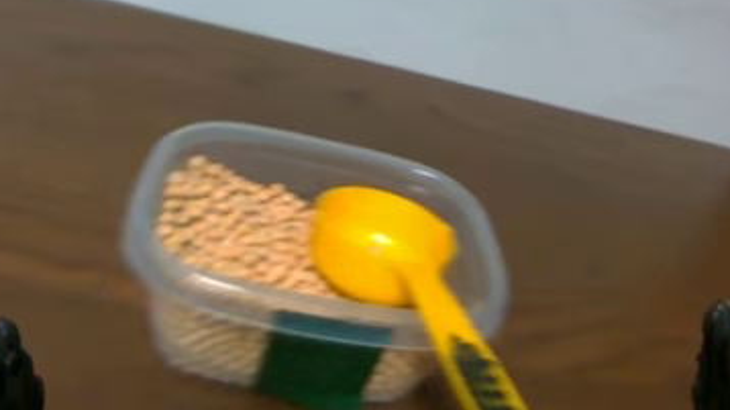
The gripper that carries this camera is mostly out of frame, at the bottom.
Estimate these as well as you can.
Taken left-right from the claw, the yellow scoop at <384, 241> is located 0.012 m right.
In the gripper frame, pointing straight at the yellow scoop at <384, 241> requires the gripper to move down.
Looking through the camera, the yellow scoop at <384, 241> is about 0.284 m away.
